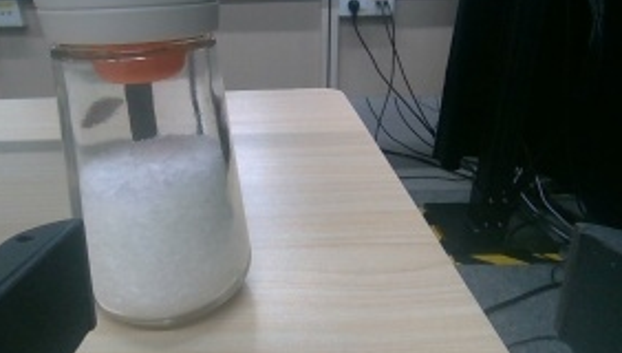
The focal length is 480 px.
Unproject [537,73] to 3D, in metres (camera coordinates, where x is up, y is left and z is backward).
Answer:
(0.267, -0.590, -1.315)

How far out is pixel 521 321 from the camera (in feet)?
3.647

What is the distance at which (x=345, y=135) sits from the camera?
42.1cm

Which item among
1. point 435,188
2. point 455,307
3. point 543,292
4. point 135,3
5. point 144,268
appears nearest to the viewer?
point 135,3

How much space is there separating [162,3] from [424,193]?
5.283ft

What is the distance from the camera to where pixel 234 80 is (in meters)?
1.595

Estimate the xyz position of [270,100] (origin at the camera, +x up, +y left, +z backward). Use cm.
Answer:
(8.5, 4.7, -54.5)

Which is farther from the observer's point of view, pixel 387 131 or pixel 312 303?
pixel 387 131

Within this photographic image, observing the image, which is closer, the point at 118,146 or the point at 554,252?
the point at 118,146

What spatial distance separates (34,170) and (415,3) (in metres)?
1.423

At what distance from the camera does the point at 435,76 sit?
1655mm

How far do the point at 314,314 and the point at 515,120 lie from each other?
1.254 m

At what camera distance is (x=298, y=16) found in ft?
5.029

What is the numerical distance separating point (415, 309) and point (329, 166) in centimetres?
16.6

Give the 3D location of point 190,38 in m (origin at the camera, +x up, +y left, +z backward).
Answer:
(0.046, 0.041, -0.162)

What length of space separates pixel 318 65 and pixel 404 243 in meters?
1.402

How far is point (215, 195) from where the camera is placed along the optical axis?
0.581 ft

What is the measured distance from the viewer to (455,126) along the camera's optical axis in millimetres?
1377

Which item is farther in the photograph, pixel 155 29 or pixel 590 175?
pixel 590 175

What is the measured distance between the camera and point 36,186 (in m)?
0.321

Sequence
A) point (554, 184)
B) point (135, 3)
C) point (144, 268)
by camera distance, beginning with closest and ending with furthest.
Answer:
point (135, 3), point (144, 268), point (554, 184)

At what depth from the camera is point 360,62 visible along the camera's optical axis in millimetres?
1614

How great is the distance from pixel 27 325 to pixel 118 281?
11.1 centimetres
